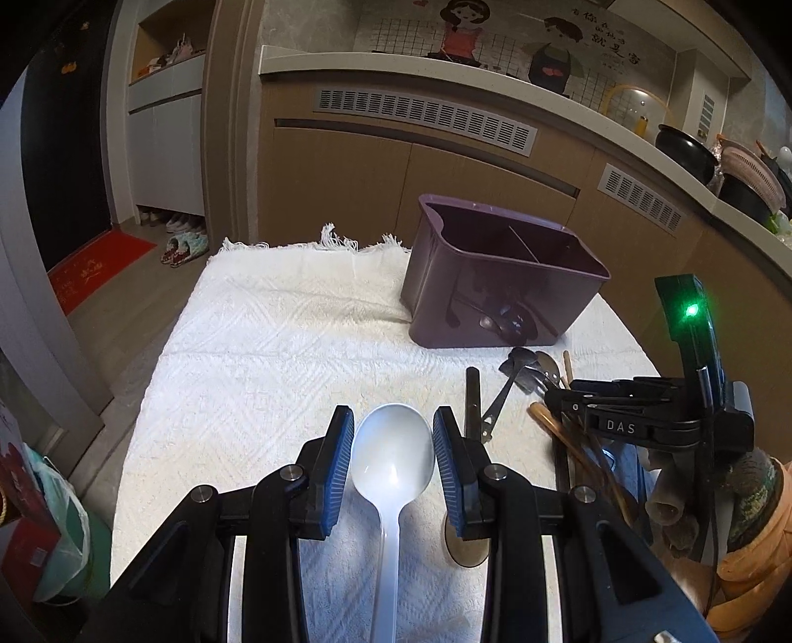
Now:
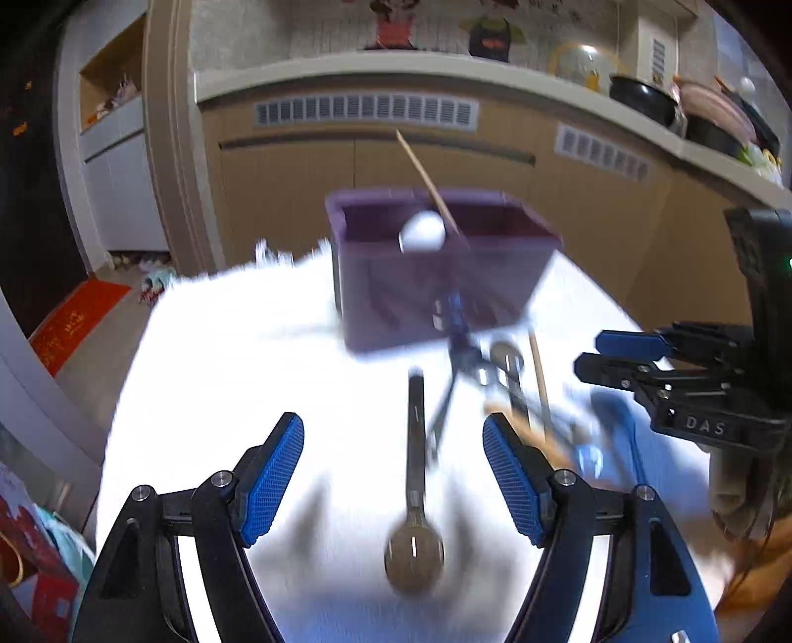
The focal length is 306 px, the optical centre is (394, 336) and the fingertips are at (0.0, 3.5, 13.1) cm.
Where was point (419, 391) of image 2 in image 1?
[475, 390]
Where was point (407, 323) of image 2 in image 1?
[467, 326]
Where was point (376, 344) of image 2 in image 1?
[438, 341]
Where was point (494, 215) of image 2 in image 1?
[554, 243]
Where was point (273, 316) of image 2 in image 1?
[338, 298]
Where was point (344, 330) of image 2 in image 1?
[411, 323]
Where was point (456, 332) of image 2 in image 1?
[508, 342]
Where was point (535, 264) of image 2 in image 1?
[586, 293]
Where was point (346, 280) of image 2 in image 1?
[433, 275]
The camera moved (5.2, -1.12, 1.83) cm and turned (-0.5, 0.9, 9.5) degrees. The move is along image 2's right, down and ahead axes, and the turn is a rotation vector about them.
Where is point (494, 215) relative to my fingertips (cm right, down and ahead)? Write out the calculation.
Match in image 1: (554, 243)
Lens distortion: too large to triangulate
Estimated depth ≈ 27.8 cm
Right of the camera ≈ 10.1 cm
Down from the camera ≈ -12.1 cm
Offset = (right, down, depth) - fingertips = (10.1, -12.1, 27.8) - (0.0, 3.5, 13.1) = (10.1, -15.6, 14.7) cm
If I closed now, would that point be between the fingertips? no
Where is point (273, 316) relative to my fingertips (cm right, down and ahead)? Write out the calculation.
Match in image 1: (338, 298)
Lens distortion: too large to triangulate
Estimated depth ≈ 28.9 cm
Right of the camera ≈ -12.1 cm
Down from the camera ≈ -2.0 cm
Offset = (right, down, depth) - fingertips = (-12.1, -2.0, 28.9) - (0.0, 3.5, 13.1) = (-12.1, -5.5, 15.8) cm
If I closed now, would that point be between the fingertips? no
